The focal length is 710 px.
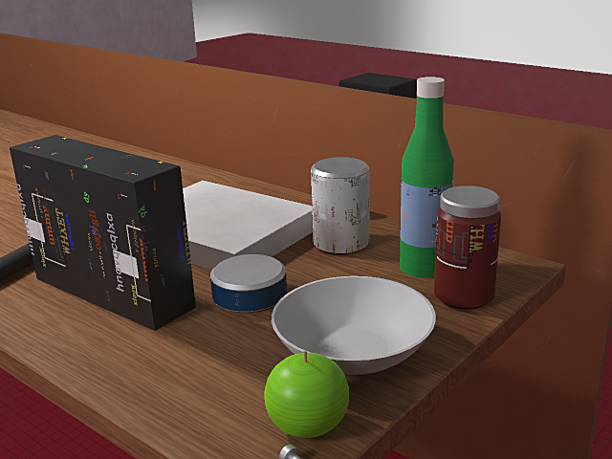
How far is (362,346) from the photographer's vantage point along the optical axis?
0.711m

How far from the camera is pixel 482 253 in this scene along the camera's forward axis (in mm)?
744

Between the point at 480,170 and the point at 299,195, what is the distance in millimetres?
289

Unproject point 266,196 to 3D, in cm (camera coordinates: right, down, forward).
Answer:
(-5.6, -4.7, 102.3)

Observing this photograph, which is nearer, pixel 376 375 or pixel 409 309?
pixel 376 375

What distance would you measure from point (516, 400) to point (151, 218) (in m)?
0.781

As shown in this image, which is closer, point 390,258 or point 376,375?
point 376,375

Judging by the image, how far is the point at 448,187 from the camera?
0.811m

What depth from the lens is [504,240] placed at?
1131 mm

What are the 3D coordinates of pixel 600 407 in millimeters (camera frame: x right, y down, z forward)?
(657, 399, 1564)

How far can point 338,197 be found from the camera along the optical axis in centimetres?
87.8

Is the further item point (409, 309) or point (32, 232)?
point (32, 232)

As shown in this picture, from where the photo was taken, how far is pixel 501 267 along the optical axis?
0.866 meters

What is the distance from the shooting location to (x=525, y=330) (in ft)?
3.808

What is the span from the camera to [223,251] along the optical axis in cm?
86.4

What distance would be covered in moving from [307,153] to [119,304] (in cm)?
64.5

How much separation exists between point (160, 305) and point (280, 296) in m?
0.131
